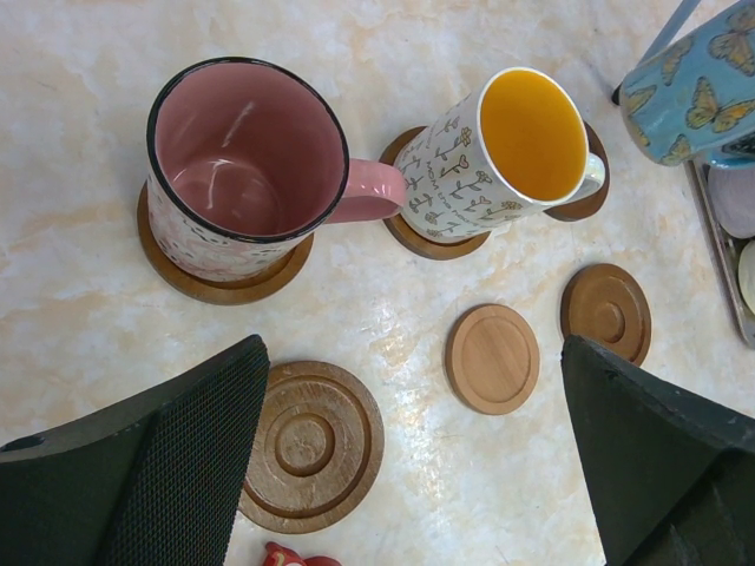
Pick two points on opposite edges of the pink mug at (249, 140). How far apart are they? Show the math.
Actual span ≈ 8.8 cm
Endpoints: (215, 59), (294, 244)
Apparent span = √((294 − 215)² + (244 − 59)²) = 201 px
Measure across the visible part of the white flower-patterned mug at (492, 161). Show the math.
Actual span ≈ 8.0 cm
Endpoints: (469, 94), (513, 220)
Apparent span = √((513 − 469)² + (220 − 94)²) = 133 px
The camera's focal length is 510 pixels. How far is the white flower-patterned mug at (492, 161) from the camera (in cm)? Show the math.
Depth = focal length × actual span / apparent span = 510 × 8.0 / 133 = 30.7 cm
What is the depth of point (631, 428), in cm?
10.2
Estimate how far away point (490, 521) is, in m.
0.40
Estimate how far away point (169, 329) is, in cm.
31.3
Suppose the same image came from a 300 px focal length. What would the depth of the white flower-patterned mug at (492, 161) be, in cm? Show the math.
Depth = focal length × actual span / apparent span = 300 × 8.0 / 133 = 18.0 cm
